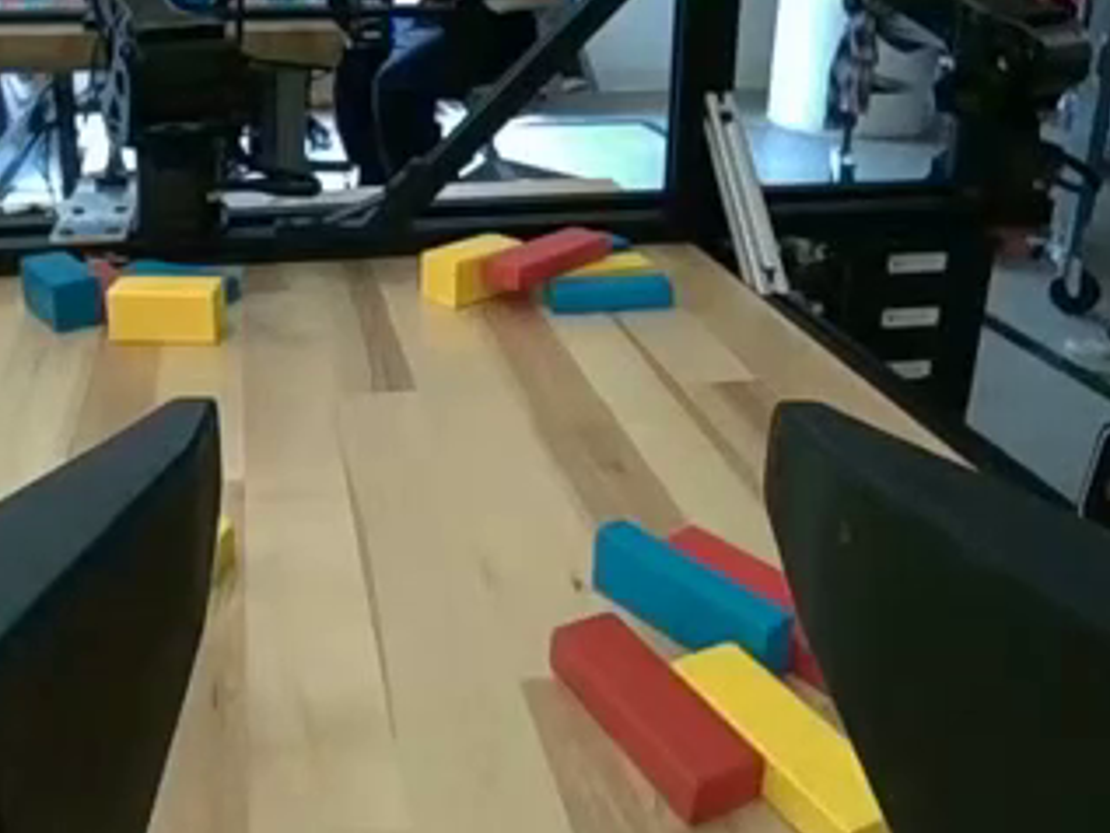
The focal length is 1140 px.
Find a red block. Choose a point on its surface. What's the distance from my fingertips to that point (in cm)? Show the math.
Where the fingertips would meet: pixel (503, 459), depth ≈ 11.0 cm
Red block: pixel (656, 719), depth ≈ 32.5 cm
Forward = object depth − fingertip depth = 32.5 − 11.0 = 21.5 cm
Right of the fingertips ≈ 6.4 cm
Down from the fingertips ≈ 11.3 cm
Distance = √(forward² + right² + down²) = √(21.5² + 6.4² + 11.3²) = 25.1 cm
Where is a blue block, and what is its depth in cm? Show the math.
Location: (674, 593)
Edge pixels: (595, 549), (790, 660)
Apparent size = √((790 − 595)² + (660 − 549)²) = 224 px
True size ≈ 7.5 cm
Depth = focal length × true size / apparent size = 1140 × 7.5 / 224 = 38.2 cm
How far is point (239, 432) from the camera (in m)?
0.524
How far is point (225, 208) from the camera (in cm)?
76.6
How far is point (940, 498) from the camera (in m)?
0.083
